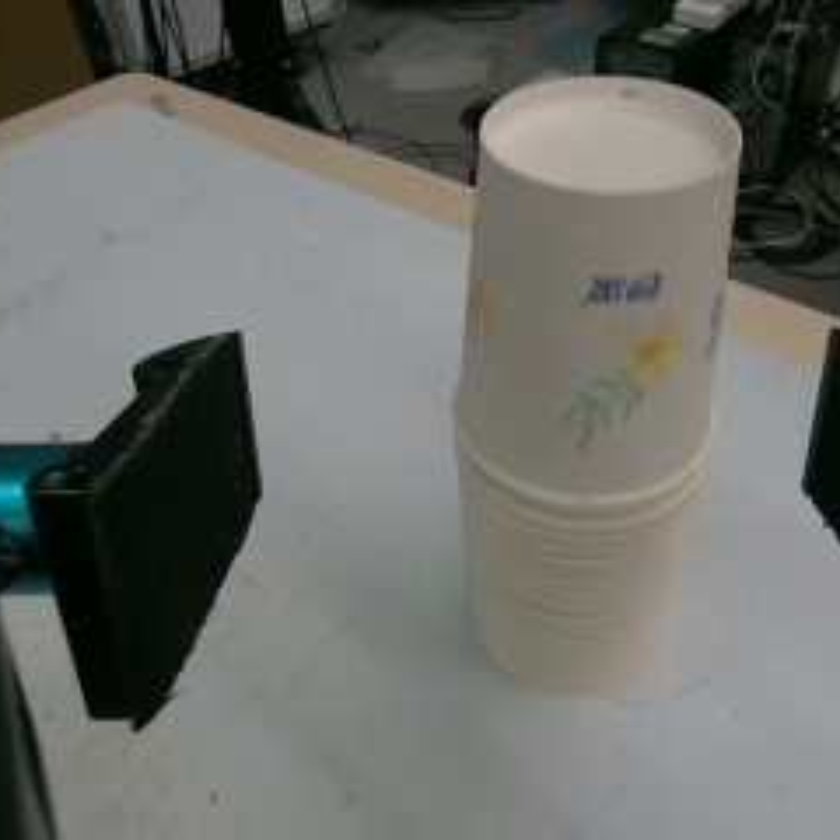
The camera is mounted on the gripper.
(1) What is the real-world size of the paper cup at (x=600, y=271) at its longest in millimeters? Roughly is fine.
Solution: 98 millimetres
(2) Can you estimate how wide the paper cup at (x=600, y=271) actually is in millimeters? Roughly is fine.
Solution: 55 millimetres
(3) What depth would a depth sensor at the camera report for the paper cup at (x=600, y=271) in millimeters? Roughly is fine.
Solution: 149 millimetres
